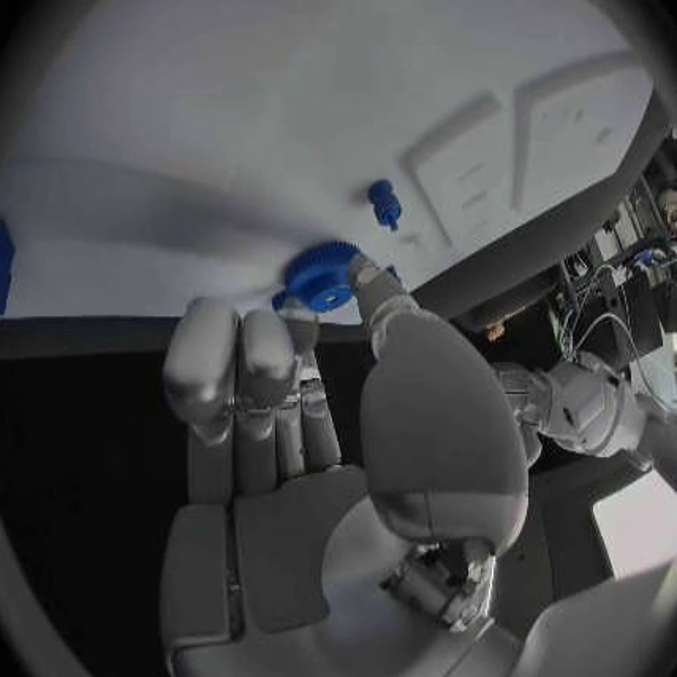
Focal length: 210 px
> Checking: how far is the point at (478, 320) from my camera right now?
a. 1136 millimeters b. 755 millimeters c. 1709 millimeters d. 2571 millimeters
a. 1136 millimeters
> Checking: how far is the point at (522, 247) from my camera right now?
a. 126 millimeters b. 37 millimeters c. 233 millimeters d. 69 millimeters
c. 233 millimeters
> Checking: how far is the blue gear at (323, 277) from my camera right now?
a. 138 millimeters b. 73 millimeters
a. 138 millimeters
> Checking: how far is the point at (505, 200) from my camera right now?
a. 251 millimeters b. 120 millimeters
b. 120 millimeters
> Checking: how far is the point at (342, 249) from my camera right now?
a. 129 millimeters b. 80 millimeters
a. 129 millimeters
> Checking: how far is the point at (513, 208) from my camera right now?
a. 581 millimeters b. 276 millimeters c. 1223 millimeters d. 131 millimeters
d. 131 millimeters
